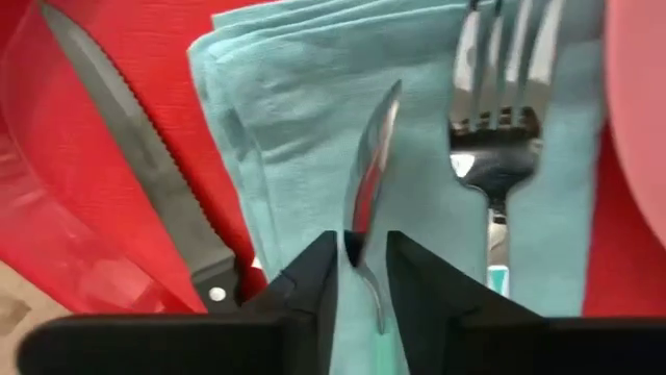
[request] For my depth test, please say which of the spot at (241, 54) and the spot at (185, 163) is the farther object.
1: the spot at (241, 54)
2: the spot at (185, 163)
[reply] 2
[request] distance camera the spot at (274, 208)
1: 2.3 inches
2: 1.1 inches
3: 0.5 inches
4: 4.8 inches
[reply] 4
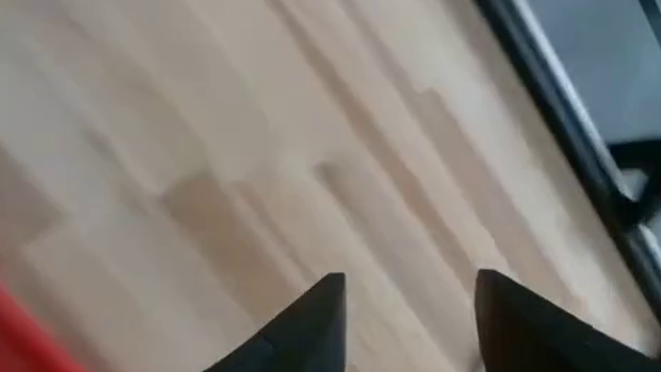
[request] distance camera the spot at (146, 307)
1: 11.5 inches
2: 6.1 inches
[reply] 1
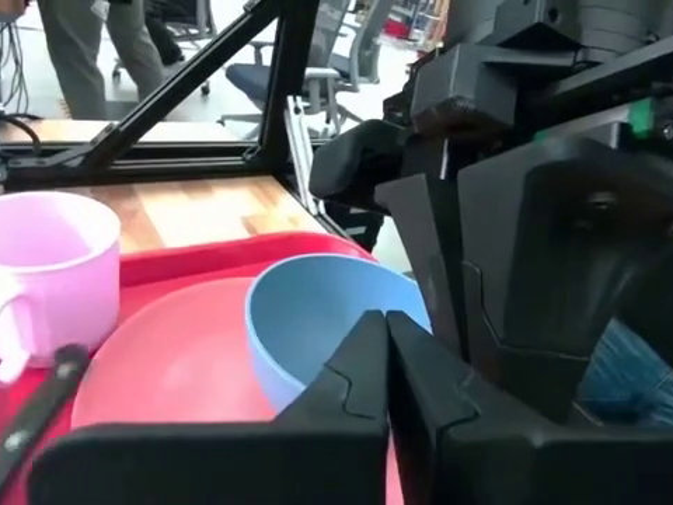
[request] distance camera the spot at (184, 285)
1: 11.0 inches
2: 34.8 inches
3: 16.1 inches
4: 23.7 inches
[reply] 3
